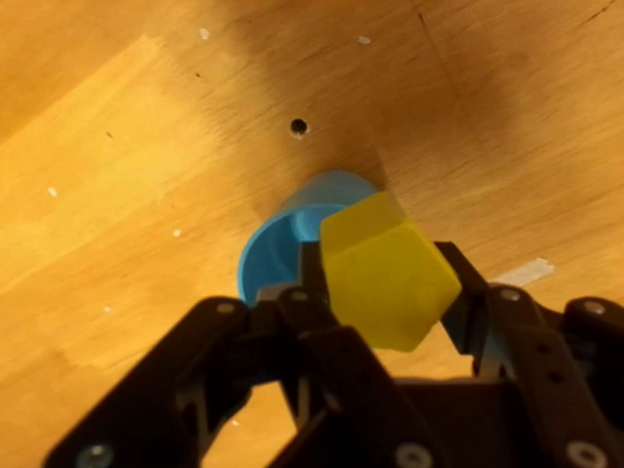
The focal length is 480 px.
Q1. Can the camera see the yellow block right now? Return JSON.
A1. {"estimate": true}

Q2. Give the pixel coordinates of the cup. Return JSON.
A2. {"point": [332, 187]}

